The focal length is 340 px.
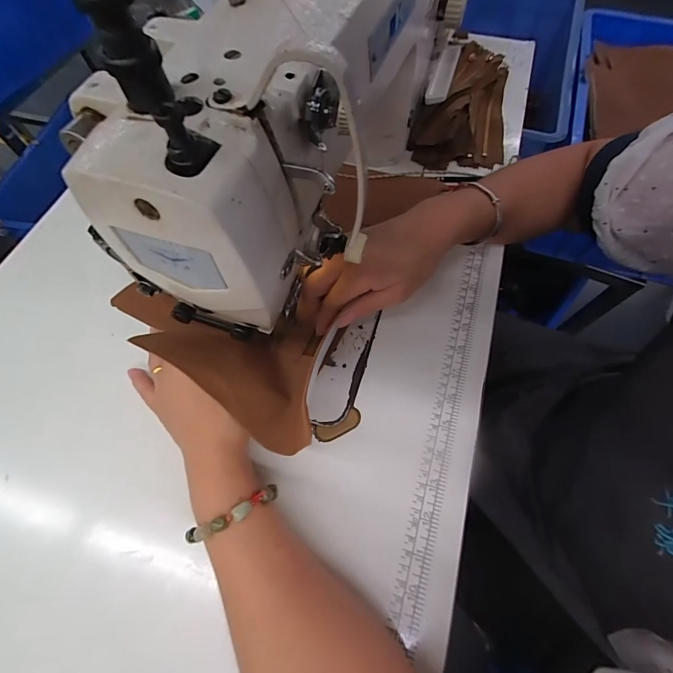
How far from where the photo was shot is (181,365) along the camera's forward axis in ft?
0.804

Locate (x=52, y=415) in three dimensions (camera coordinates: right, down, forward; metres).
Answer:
(-0.317, 0.089, 0.380)

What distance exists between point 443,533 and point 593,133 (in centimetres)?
72.3

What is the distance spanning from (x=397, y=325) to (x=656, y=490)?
22.2 centimetres

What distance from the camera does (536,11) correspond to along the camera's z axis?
2.519 feet

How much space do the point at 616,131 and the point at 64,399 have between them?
95.0 cm

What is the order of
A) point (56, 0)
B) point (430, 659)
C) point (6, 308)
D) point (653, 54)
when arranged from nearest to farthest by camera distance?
1. point (430, 659)
2. point (6, 308)
3. point (653, 54)
4. point (56, 0)

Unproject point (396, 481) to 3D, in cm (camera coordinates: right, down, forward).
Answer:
(5.0, 12.1, 28.3)

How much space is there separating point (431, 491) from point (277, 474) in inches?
5.08

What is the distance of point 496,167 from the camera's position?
430 millimetres

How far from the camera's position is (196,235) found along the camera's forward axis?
13.8 centimetres

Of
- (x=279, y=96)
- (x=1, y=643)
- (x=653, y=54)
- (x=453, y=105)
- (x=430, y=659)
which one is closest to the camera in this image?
(x=279, y=96)

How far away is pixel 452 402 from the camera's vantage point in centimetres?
31.0

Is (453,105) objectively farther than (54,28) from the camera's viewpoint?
No

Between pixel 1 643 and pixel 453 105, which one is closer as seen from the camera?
pixel 1 643

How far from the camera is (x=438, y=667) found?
0.753 ft

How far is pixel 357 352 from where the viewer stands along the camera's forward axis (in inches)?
13.07

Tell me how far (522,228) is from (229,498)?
0.368m

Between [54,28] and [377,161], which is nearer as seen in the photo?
[377,161]

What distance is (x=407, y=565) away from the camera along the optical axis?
0.845ft

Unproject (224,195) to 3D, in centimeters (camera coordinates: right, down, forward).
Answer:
(-4.3, -5.4, 12.9)

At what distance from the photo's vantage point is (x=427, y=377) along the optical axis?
0.320 metres

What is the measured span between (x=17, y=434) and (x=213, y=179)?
1.332 ft
